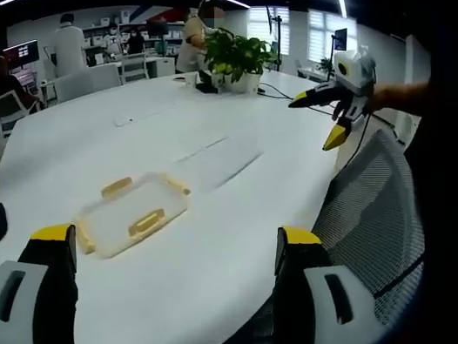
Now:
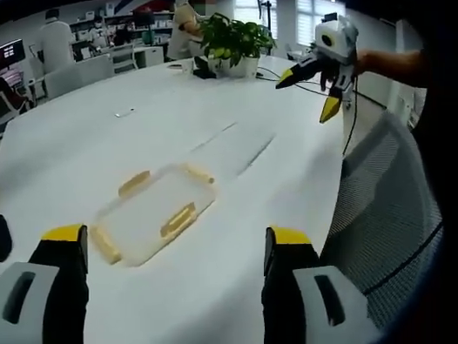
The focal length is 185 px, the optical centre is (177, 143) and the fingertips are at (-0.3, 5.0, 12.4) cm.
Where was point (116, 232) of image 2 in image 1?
[94, 228]
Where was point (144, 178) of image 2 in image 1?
[125, 184]
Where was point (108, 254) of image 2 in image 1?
[84, 245]
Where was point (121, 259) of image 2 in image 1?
[94, 251]
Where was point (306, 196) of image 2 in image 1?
[280, 216]
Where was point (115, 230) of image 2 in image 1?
[94, 226]
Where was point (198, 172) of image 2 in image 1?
[175, 182]
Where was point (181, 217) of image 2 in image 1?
[149, 220]
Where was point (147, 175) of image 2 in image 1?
[129, 181]
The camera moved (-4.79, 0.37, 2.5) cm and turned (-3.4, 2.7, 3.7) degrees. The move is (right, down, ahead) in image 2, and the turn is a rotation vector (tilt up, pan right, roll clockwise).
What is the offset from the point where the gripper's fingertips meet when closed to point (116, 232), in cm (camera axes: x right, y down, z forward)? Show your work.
Same point in image 1: (94, 228)
Lens distortion: too large to triangulate
Depth ≈ 22.7 cm
Right of the camera ≈ -8.6 cm
Down from the camera ≈ 12.5 cm
From the fingertips = (right, down, depth) - fingertips = (-8.6, 12.5, 22.7) - (-0.3, 5.0, 12.4) = (-8.3, 7.5, 10.3) cm
Is that point where the fingertips would close? no
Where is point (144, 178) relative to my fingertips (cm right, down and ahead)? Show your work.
Same point in image 1: (125, 184)
Lens distortion: too large to triangulate
Depth ≈ 28.6 cm
Right of the camera ≈ -5.2 cm
Down from the camera ≈ 5.7 cm
From the fingertips = (right, down, depth) - fingertips = (-5.2, 5.7, 28.6) - (-0.3, 5.0, 12.4) = (-4.9, 0.7, 16.2) cm
Is that point where the fingertips would close? no
